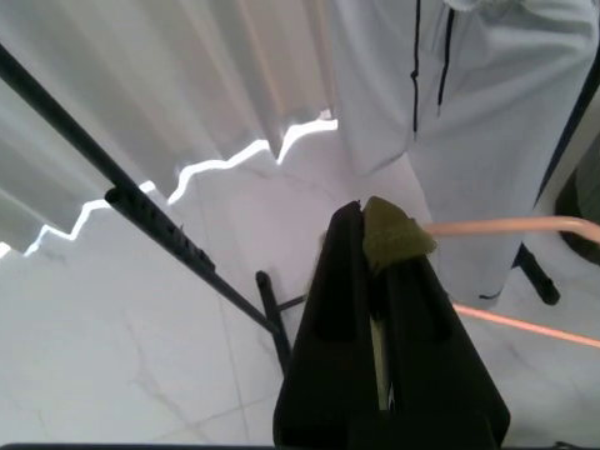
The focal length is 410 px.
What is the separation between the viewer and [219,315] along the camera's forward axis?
1.237 meters

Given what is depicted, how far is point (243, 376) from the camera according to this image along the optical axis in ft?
3.717

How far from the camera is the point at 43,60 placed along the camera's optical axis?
1028 mm

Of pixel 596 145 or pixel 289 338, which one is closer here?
pixel 596 145

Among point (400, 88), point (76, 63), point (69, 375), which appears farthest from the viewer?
point (69, 375)

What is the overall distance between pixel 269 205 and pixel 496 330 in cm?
79.5

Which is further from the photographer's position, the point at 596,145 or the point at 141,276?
the point at 141,276

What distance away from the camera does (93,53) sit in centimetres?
105.8

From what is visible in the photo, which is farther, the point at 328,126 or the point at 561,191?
the point at 328,126

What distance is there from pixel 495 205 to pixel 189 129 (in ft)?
3.462

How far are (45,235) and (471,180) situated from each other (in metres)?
1.512

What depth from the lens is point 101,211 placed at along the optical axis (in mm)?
1535

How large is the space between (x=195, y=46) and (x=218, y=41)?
2.43 inches

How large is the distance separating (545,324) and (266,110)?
1.036 metres

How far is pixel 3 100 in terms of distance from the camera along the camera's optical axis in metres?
1.091

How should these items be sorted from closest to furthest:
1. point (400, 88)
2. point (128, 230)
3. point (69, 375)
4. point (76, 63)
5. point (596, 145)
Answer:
point (400, 88)
point (596, 145)
point (76, 63)
point (69, 375)
point (128, 230)

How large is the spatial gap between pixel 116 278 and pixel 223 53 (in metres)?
0.794

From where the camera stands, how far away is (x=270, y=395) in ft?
3.576

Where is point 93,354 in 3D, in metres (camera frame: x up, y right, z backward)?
(-0.390, -0.618, -1.264)

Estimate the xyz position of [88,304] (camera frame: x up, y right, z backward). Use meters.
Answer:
(-0.257, -0.678, -1.359)

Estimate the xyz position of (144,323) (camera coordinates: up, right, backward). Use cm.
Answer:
(-30.1, -47.2, -128.0)

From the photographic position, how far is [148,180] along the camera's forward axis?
1.417 m

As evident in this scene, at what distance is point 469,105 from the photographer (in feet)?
1.490
